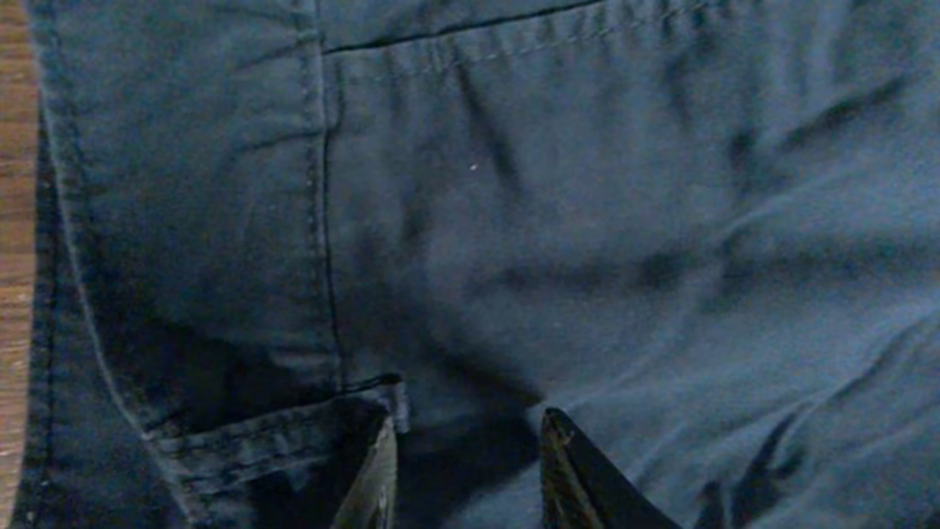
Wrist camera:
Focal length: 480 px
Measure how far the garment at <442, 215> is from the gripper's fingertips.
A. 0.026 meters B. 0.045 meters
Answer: B
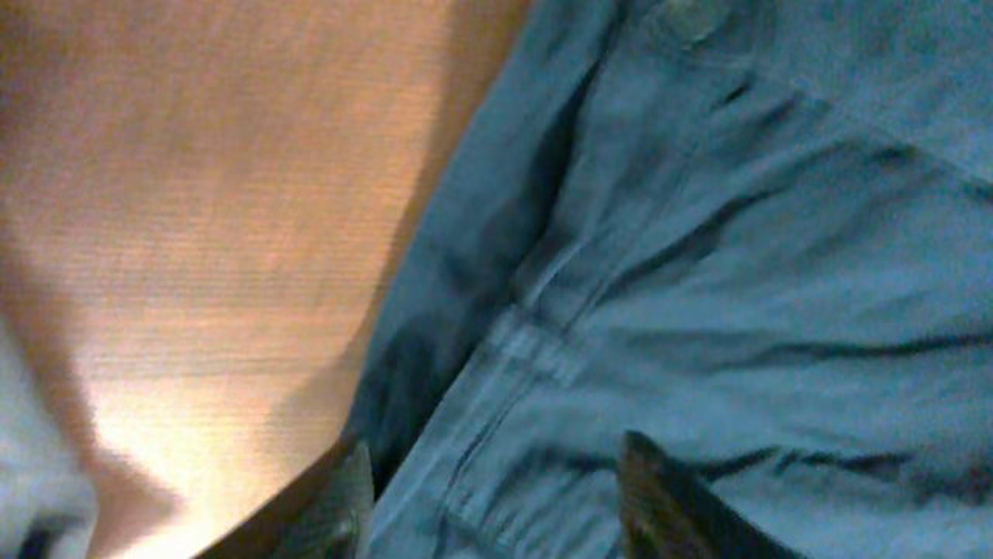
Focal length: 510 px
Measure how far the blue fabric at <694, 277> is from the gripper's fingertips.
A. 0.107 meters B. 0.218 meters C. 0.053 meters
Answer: A
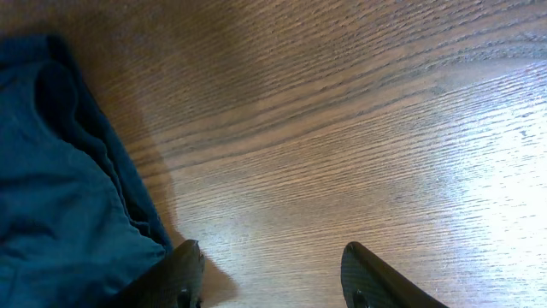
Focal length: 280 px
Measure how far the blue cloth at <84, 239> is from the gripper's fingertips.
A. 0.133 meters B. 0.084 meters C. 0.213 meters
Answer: C
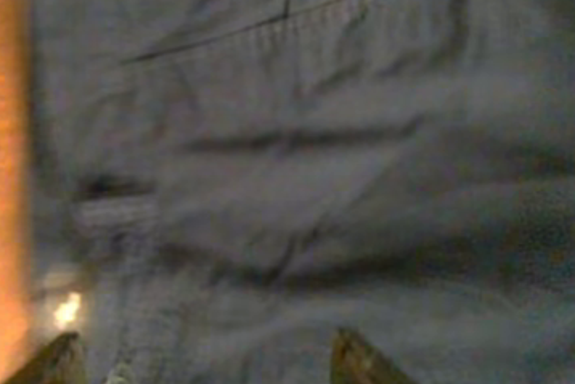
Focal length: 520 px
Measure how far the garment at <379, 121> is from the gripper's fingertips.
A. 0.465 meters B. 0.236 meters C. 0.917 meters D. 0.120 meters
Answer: B
